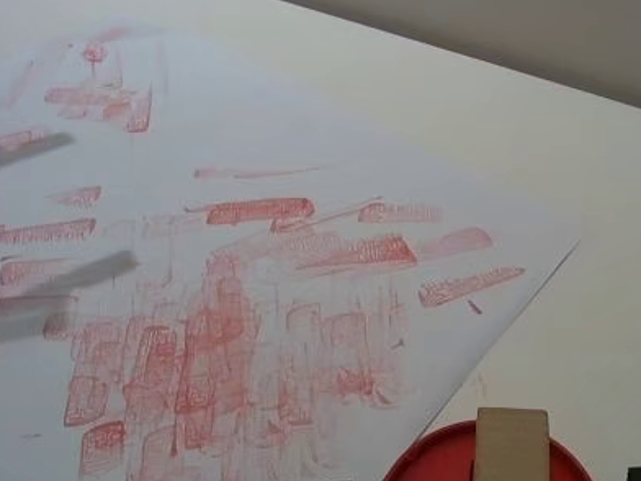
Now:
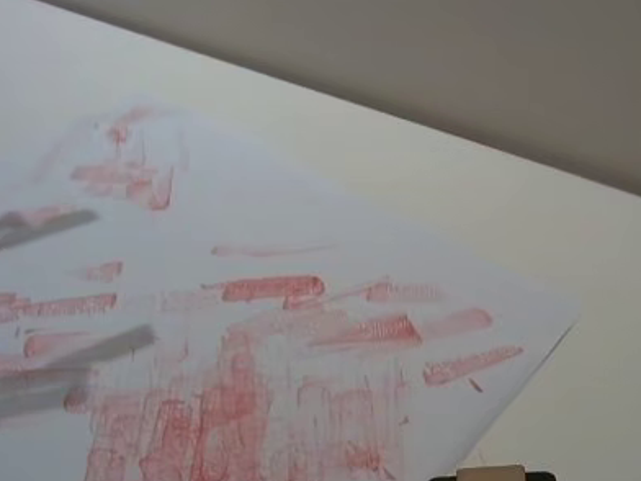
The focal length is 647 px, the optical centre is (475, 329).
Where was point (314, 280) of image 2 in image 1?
[303, 202]
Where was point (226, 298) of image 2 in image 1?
[211, 222]
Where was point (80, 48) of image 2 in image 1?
out of view
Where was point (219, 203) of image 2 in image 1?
[202, 124]
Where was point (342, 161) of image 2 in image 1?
[332, 78]
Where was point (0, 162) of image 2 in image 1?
out of view
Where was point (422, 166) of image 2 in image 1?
[417, 82]
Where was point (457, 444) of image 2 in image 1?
[454, 367]
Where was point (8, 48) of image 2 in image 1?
out of view
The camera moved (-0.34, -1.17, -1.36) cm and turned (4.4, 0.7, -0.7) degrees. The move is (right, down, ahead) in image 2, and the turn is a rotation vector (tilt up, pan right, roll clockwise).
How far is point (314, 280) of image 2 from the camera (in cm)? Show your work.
In image 1: (303, 202)
Lens distortion: small
Without the rotation = (303, 202) rotated by (-4.4, -0.7, 0.7) degrees = (298, 250)
Disparity in y = 250 - 280 = -30 px
Pixels from centre = 250 - 329 = -79 px
Depth = (focal length * move down - pixels from centre * move ahead) / disparity = (647 * (-1.17) - (-79) * (-1.36)) / (-30) = (-756.99 - 107.44) / (-30) = -864.43 / (-30) = 28.8 cm
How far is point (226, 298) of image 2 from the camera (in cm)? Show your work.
In image 1: (211, 222)
Lens distortion: small
Without the rotation = (211, 222) rotated by (-4.4, -0.7, 0.7) degrees = (205, 269)
Disparity in y = 269 - 298 = -29 px
Pixels from centre = 269 - 329 = -60 px
Depth = (focal length * move down - pixels from centre * move ahead) / disparity = (647 * (-1.17) - (-60) * (-1.36)) / (-29) = (-756.99 - 81.6) / (-29) = -838.59 / (-29) = 28.9 cm
